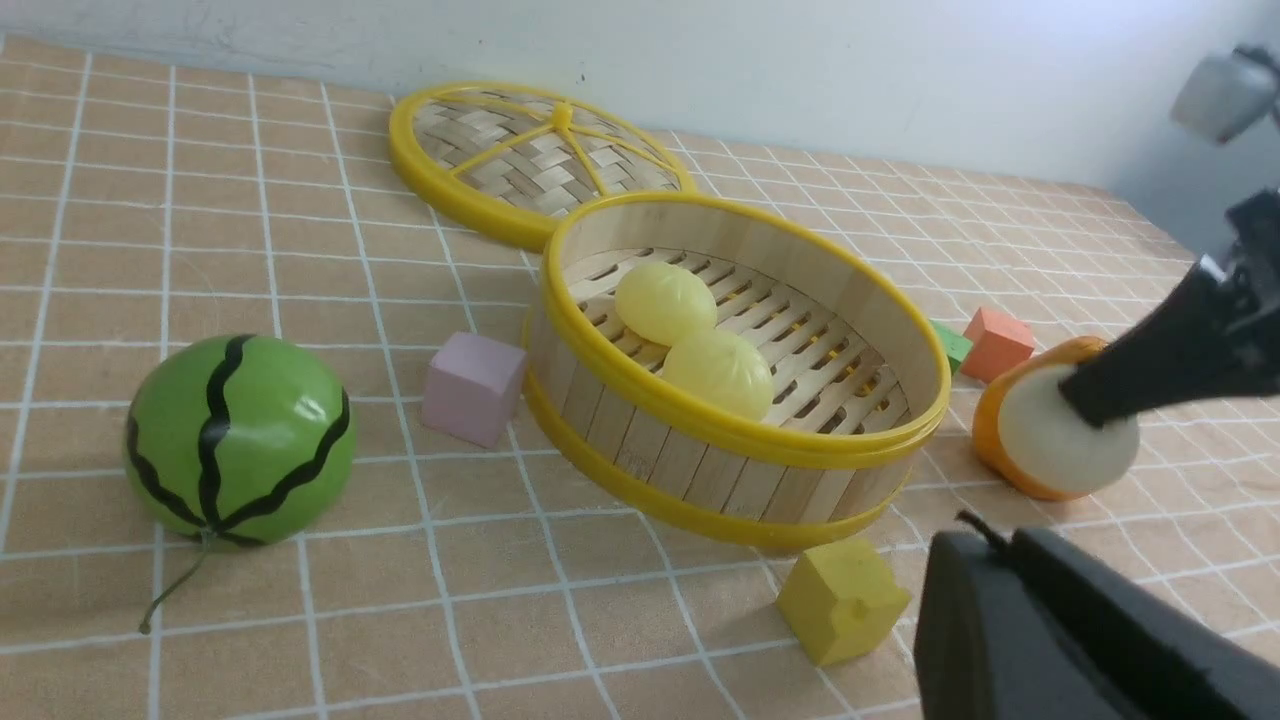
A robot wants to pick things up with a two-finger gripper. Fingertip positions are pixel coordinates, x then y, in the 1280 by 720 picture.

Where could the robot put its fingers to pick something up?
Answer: [[767, 574], [876, 670]]

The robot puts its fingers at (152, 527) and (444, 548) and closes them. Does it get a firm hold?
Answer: No

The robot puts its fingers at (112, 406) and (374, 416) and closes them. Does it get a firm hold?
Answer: Yes

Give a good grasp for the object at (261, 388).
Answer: [[95, 446], [379, 446]]

